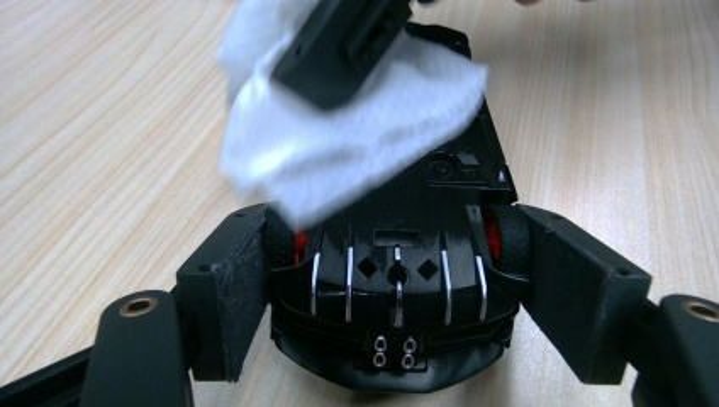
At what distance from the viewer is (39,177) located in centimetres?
16.8

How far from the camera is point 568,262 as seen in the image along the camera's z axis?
73mm

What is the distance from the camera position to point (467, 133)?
0.347 feet

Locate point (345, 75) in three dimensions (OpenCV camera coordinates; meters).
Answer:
(-0.004, -0.035, 0.100)

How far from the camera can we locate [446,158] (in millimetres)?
98

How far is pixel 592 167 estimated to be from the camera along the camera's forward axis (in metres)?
0.145

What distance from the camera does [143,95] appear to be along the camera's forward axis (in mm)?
195

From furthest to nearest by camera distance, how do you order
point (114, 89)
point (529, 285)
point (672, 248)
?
1. point (114, 89)
2. point (672, 248)
3. point (529, 285)

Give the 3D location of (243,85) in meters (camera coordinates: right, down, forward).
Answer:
(-0.033, -0.033, 0.103)

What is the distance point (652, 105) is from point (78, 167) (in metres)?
0.260

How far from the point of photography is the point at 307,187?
0.299 ft

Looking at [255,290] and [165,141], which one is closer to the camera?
[255,290]

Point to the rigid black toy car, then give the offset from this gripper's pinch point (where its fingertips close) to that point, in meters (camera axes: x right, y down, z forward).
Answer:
[399,280], offset (-0.001, 0.008, -0.038)

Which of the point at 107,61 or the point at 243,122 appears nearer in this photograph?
the point at 243,122

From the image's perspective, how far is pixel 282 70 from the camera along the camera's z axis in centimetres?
9.6

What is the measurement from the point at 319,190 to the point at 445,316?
0.039m

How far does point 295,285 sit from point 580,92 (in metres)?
0.162

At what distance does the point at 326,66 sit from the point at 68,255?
12.8 centimetres
